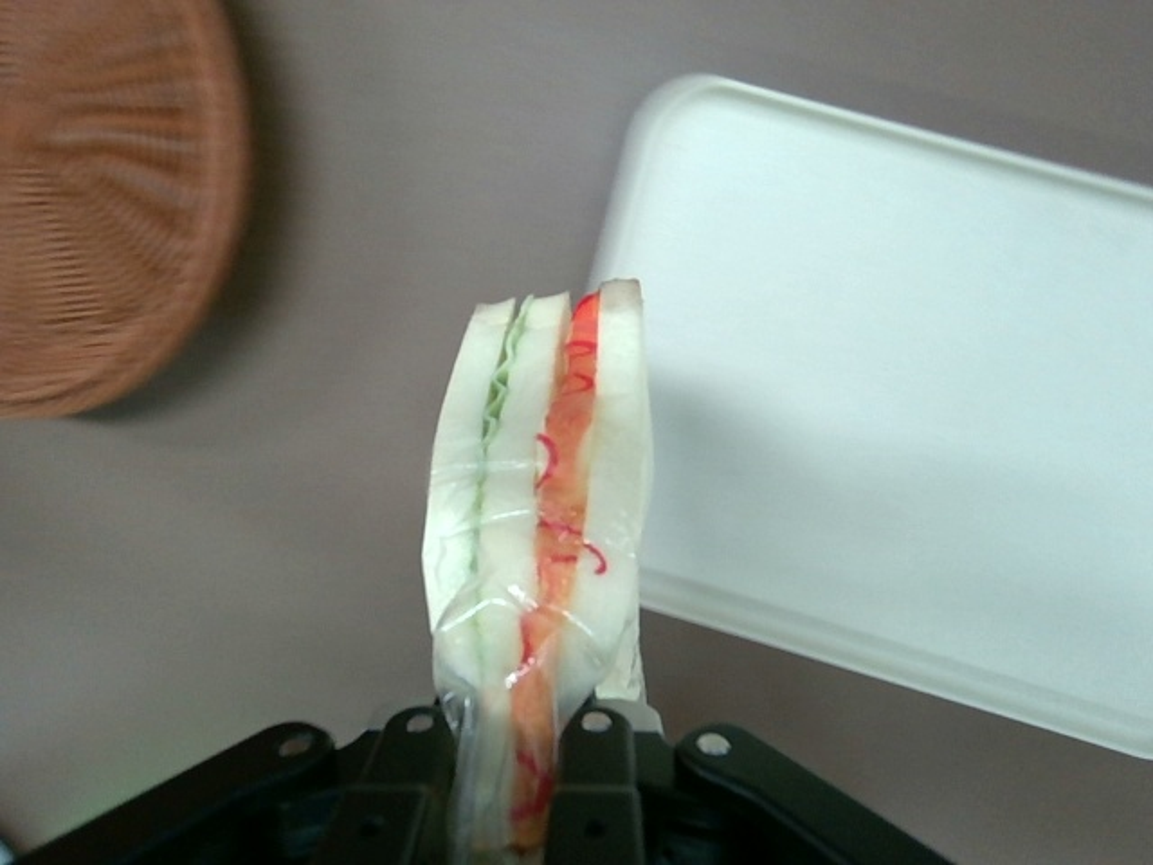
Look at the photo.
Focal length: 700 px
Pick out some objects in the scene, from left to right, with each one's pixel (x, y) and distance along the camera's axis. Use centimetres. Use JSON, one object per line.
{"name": "brown wicker basket", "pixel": [125, 132], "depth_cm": 35.5}
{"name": "white plastic tray", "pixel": [901, 377], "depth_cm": 34.7}

